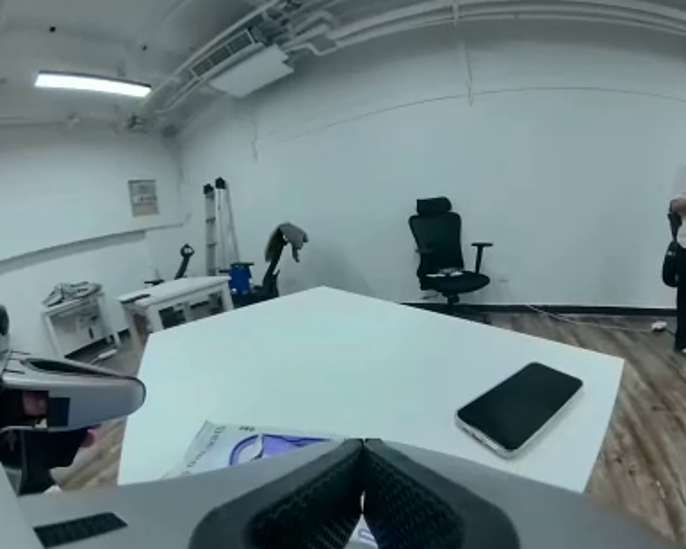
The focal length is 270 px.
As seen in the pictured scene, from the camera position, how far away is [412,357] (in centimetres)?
39.8

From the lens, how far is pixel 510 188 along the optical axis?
2.140 m

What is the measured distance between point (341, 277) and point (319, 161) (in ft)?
4.306

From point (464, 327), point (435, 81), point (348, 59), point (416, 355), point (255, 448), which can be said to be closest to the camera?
point (255, 448)

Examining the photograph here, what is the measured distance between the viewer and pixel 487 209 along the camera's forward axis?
2267 mm

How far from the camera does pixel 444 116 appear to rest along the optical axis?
89.43 inches

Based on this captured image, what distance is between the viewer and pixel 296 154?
3.006 meters

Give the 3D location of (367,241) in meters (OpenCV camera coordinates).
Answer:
(0.261, -0.351, 2.846)

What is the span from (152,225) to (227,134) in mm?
1667

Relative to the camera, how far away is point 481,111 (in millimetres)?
2111

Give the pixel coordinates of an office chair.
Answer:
[441, 255]

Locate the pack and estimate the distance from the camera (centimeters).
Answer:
[245,448], 21.3 centimeters

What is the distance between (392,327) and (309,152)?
9.407 feet

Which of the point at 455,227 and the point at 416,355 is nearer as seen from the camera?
the point at 416,355

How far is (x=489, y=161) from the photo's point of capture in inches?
85.70

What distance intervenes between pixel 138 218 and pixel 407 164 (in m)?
3.606

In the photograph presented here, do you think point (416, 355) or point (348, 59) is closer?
point (416, 355)

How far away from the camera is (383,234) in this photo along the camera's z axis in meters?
2.754

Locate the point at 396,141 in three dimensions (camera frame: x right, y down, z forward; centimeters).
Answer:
(50.5, -131.6, 251.3)
